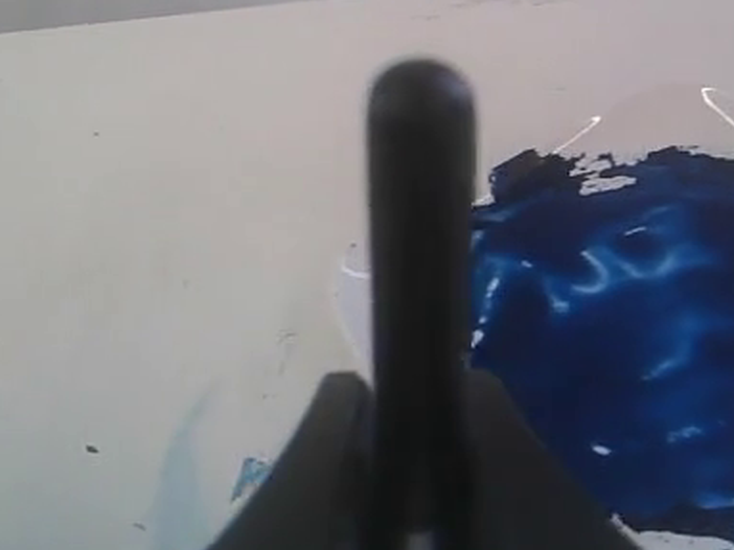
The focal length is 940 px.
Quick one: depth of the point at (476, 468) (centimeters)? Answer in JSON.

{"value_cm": 9.5}

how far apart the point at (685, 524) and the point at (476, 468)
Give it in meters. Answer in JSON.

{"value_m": 0.277}

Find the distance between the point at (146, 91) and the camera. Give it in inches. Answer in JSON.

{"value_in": 24.7}

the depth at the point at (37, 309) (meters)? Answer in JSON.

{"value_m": 0.499}

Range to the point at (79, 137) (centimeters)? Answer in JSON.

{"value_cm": 60.4}

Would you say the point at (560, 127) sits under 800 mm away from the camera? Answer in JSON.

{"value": true}

